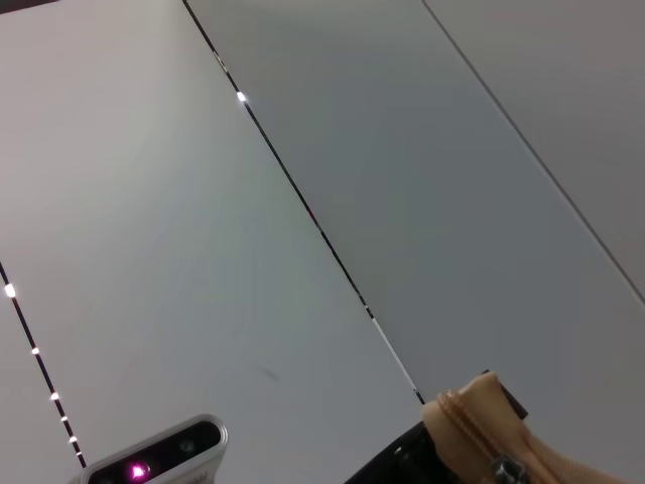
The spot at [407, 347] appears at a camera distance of 32.4 inches.
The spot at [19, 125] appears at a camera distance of 34.0 inches.
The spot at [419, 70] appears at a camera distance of 24.0 inches.
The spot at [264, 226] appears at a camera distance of 35.0 inches.
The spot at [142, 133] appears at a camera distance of 35.6 inches.
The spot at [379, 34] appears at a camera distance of 25.3 inches.
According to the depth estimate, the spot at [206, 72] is 38.5 inches from the camera.
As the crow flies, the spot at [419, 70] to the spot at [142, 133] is 18.5 inches.
